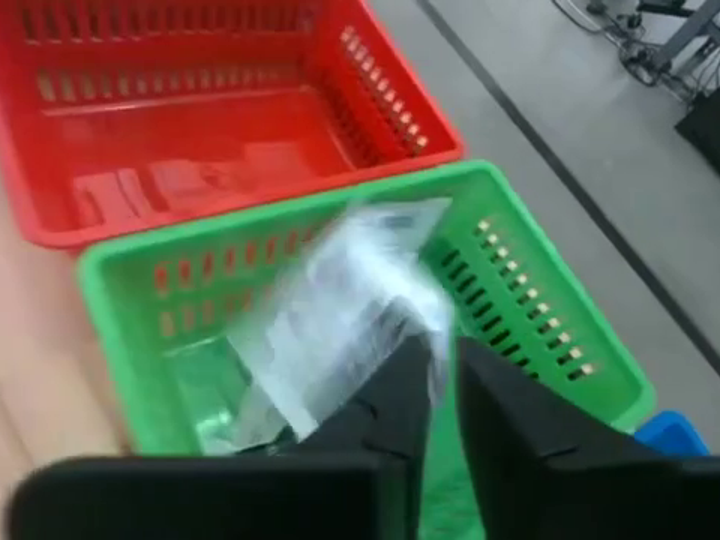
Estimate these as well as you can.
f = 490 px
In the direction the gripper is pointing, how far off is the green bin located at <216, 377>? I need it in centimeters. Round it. That'd be 6 centimeters.
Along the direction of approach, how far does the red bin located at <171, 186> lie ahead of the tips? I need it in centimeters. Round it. About 11 centimeters.
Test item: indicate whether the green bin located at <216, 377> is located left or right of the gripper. Left, as far as I can tell.
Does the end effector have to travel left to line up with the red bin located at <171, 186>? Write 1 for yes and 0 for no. 1
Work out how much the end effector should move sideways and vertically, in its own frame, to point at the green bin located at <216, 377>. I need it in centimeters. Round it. Move 8 centimeters to the left and 4 centimeters down.
